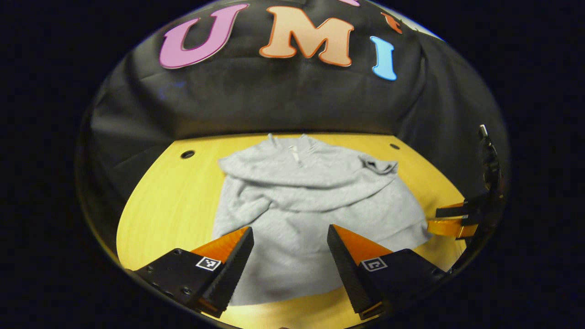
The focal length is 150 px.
Q1. Estimate the real-world distance between the spot at [364, 152] and the spot at [183, 229].
A1. 54.6 centimetres

Q2. Estimate the real-world distance between the spot at [318, 78] and the spot at [250, 165].
A2. 38.2 centimetres

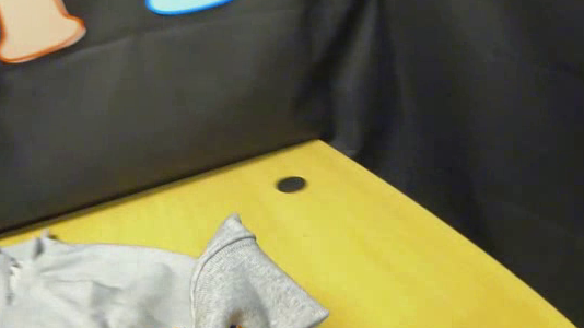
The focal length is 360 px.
Q3. Estimate the real-world distance between the spot at [97, 143] and the spot at [255, 101].
A3. 30.5 centimetres

Q4. Estimate the real-world distance between the spot at [58, 53] and the spot at [83, 225].
A4. 34.7 centimetres

